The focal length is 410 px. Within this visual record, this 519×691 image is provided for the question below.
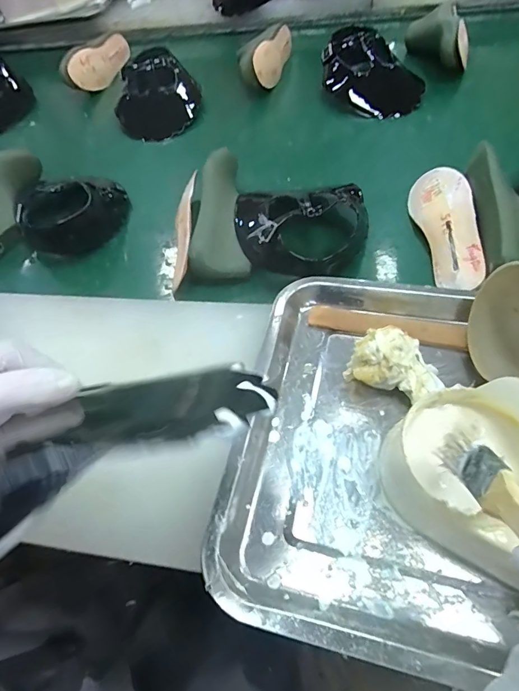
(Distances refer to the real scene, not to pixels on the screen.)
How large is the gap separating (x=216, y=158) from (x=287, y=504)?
439 mm

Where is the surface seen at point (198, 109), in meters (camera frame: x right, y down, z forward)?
(-0.110, -0.429, 0.753)

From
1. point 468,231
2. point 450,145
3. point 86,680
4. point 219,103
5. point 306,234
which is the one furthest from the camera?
point 219,103

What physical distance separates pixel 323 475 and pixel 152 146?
2.152 ft

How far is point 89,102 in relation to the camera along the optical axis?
2.842 feet

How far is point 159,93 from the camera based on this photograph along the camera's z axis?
2.496ft

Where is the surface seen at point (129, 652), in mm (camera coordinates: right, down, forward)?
(-122, 289, 389)

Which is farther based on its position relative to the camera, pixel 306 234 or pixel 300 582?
pixel 306 234

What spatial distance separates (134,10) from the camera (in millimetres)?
993

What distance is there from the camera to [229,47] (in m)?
0.959

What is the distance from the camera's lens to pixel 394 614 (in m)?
0.261

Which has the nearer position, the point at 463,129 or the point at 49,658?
the point at 49,658

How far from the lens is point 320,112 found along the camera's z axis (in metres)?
0.704

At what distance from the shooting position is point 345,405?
1.139 ft

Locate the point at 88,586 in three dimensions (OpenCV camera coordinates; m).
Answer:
(-0.175, 0.247, 0.425)

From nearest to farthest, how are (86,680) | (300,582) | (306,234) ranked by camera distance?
(300,582) < (86,680) < (306,234)

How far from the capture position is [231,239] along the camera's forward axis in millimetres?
498

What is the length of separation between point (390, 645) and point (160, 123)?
2.650ft

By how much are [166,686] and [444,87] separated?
887 mm

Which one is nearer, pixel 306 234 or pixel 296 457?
pixel 296 457

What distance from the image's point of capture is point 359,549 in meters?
0.283

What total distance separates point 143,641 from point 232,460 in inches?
9.11

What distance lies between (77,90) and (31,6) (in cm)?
43.0
